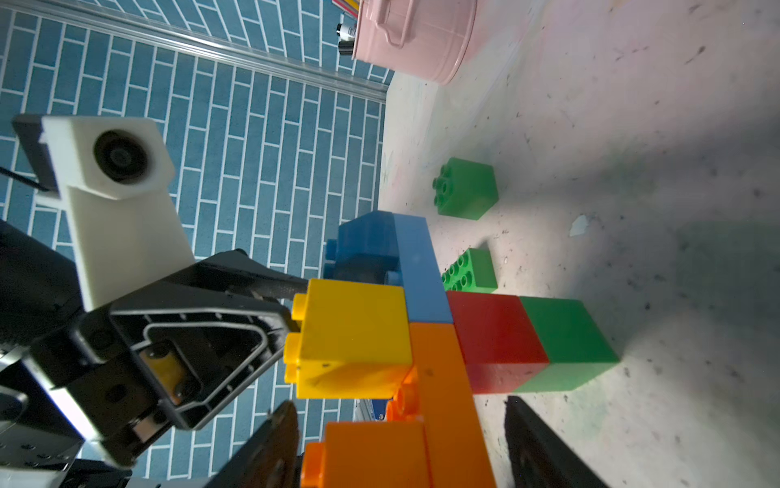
If something is placed just left of the yellow brick at pixel (347, 354) in the picture, is it on the side of the yellow brick at pixel (347, 354) that faces the green brick at pixel (469, 275)?
no
If a horizontal line swept up the image from its bottom edge, which would it touch first, the yellow brick at pixel (347, 354) or the orange brick at pixel (372, 454)?
the orange brick
If an editor dragged the two together until they overlapped, respecting occlusion by depth, which of the yellow brick at pixel (347, 354) or the green brick at pixel (469, 275) would stay fully visible?
the yellow brick
To stretch a string straight from the camera to one object, which needs the longer string, the yellow brick at pixel (347, 354) or the green brick at pixel (469, 275)?
the green brick
If you numbered the green brick at pixel (469, 275) and the yellow brick at pixel (347, 354) from left to right, which would get number 1: the green brick at pixel (469, 275) or the yellow brick at pixel (347, 354)?
the yellow brick
Suppose the image is rotated 180 degrees. Which of the orange brick at pixel (372, 454) or the yellow brick at pixel (347, 354) would end up nearer the top edge?
the orange brick
